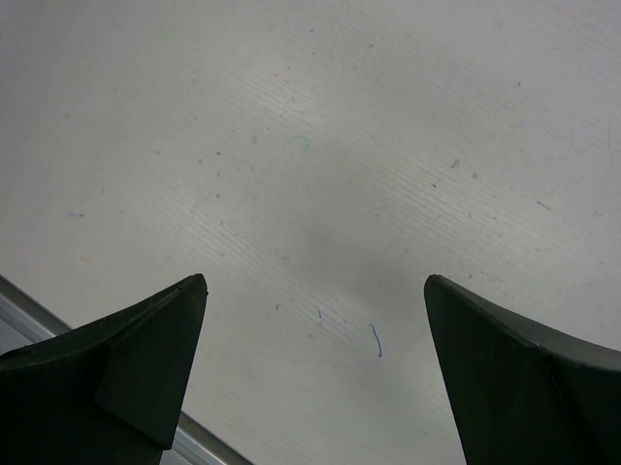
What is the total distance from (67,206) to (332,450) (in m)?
0.283

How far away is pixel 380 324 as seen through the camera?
0.269 m

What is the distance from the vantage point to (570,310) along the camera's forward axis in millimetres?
248

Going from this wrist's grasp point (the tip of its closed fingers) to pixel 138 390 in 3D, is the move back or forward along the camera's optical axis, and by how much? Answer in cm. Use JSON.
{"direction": "back", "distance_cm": 5.5}

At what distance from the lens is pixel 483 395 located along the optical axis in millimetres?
98

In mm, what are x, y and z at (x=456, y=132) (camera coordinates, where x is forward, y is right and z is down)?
(256, 93, -72)

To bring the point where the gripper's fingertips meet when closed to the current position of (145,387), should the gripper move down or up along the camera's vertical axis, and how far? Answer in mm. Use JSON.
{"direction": "down", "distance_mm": 20}

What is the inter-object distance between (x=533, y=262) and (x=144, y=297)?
0.937 feet

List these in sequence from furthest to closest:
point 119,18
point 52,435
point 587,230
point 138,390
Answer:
point 119,18 → point 587,230 → point 138,390 → point 52,435

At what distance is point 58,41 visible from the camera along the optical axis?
304 millimetres

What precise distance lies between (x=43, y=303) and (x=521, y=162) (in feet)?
1.262

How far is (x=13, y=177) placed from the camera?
12.43 inches

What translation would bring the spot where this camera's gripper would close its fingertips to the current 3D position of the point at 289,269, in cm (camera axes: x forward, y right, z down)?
(12.9, -1.9, 0.5)

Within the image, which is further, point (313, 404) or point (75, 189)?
point (75, 189)

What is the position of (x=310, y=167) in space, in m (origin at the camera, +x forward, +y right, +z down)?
(0.274, -0.006, -0.051)

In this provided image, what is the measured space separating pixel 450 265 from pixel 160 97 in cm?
24.9

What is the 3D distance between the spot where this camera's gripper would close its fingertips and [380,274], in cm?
12.7

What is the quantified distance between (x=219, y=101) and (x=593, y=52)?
25.3 centimetres

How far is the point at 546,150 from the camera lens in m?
0.247

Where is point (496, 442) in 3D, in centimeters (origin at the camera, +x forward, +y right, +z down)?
(9.2, 4.3, 5.0)

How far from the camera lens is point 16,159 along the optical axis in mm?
315

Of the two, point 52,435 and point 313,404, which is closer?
point 52,435

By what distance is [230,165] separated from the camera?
0.283 meters

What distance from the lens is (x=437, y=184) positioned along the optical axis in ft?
0.852

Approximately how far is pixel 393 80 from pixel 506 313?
0.673 ft

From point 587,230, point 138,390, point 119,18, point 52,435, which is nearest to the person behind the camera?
point 52,435
